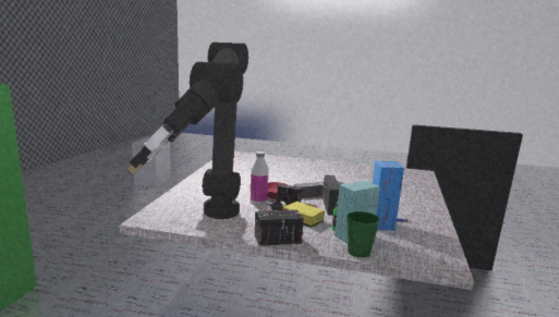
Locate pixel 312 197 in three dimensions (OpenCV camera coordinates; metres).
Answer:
(0.119, 0.146, 1.661)

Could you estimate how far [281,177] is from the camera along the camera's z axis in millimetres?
1888

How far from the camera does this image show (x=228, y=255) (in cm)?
289.0

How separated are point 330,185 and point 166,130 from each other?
0.74 metres

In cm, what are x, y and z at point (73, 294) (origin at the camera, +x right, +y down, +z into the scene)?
(-112.2, 74.2, 234.1)

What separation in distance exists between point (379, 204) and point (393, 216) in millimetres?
61

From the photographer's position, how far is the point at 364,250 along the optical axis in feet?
3.97

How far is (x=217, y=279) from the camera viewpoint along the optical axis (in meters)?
2.59

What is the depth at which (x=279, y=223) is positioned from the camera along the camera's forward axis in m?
1.25

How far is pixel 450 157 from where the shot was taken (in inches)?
109.65

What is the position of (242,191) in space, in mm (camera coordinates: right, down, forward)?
(-141, 125, 1691)

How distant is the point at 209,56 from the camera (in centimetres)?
135.2

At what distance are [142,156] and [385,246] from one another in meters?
0.74

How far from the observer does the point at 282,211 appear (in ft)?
4.26

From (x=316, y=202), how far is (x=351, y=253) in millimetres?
410

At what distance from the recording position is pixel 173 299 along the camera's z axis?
2.37 m
